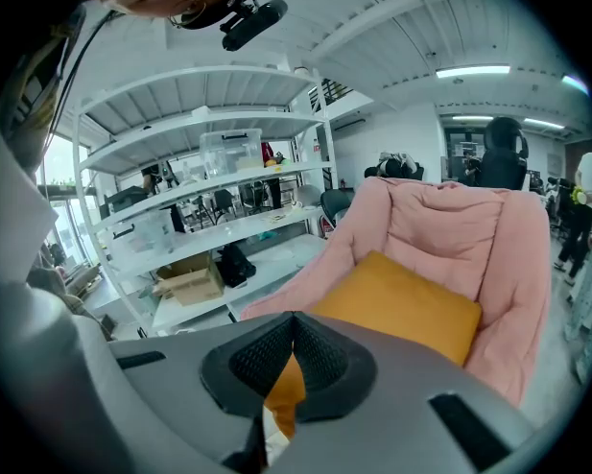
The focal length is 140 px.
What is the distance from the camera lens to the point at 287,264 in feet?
4.450

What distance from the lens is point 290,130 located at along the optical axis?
1259mm

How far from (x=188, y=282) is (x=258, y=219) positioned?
0.769m

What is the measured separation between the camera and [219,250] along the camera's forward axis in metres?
1.217

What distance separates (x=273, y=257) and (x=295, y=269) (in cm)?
32.1

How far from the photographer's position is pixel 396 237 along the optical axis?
1.494 ft

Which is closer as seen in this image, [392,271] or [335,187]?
[392,271]

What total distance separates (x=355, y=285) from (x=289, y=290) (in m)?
0.187

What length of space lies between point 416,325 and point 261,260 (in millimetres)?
1423

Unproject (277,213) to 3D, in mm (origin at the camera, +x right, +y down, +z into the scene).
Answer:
(-176, -227, 1381)

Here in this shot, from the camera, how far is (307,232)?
6.761ft

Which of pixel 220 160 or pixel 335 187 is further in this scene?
pixel 335 187

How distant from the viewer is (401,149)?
3225mm

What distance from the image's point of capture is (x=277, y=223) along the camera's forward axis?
113.7 centimetres

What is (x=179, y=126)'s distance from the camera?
607 mm

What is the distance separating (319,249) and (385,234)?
40.89 inches

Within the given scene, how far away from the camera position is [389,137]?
130.97 inches

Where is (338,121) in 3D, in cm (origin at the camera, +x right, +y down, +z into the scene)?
(138.0, -380.8, 393.6)

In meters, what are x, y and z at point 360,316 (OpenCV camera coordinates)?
(0.144, 0.177, 0.284)

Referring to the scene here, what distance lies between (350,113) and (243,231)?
446.8 cm

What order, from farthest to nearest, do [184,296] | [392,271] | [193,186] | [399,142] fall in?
[399,142] > [184,296] > [193,186] > [392,271]

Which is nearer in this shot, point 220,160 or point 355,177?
point 220,160

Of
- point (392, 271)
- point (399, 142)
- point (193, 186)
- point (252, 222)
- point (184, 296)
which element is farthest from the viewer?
point (399, 142)
